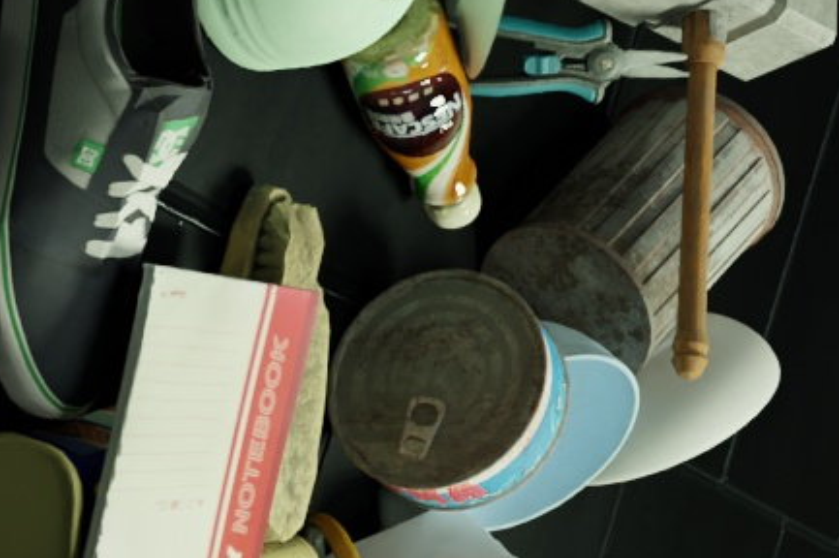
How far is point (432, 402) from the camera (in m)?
0.978
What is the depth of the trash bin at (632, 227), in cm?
118.3
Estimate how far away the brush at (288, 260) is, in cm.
92.2
